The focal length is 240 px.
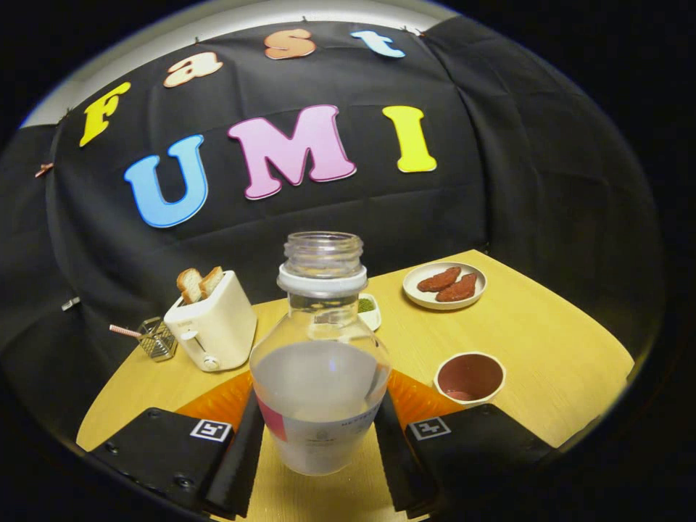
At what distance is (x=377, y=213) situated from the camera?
77.1cm

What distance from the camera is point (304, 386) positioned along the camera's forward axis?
75mm

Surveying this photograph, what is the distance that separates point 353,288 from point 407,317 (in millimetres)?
426

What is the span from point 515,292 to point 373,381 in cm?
53.1

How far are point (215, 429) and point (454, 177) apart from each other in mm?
1001

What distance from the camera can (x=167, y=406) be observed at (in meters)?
0.26

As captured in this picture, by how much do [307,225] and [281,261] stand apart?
0.15 metres

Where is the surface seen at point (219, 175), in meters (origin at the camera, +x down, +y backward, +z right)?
(-0.304, -0.601, -0.380)

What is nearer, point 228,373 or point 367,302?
point 228,373

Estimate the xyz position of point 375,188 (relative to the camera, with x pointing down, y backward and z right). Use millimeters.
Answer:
(-274, -745, 93)

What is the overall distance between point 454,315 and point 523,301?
6.82 inches

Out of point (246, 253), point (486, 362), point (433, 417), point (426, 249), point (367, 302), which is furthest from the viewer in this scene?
point (426, 249)

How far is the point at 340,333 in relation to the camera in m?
0.09

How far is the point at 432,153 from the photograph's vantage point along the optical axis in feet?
2.51

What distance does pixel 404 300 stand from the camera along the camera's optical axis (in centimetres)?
54.6

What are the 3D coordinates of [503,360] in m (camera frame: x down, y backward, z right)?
(0.173, -0.283, 0.252)

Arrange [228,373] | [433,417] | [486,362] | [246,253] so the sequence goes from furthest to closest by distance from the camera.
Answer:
[246,253] > [228,373] > [486,362] > [433,417]

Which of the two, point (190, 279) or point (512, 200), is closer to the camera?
point (190, 279)

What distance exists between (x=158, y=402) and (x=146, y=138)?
0.90m

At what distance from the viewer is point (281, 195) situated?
67.3 cm

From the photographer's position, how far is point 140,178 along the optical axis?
509 millimetres

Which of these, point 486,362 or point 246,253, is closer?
point 486,362

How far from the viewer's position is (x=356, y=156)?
2.293 ft
